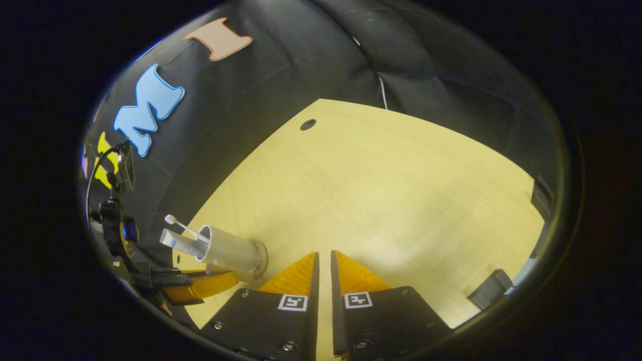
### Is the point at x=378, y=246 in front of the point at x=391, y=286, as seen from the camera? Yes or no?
No

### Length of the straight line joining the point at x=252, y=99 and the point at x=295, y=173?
approx 35.0cm

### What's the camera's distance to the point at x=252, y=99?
Roughly 42.4cm.

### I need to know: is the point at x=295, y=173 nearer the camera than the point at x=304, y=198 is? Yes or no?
No

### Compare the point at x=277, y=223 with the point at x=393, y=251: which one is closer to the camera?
The point at x=393, y=251 is closer to the camera.

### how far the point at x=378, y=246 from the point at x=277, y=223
Straight line: 18.8cm.

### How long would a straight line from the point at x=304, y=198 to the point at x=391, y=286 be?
Roughly 22.0cm in a straight line.

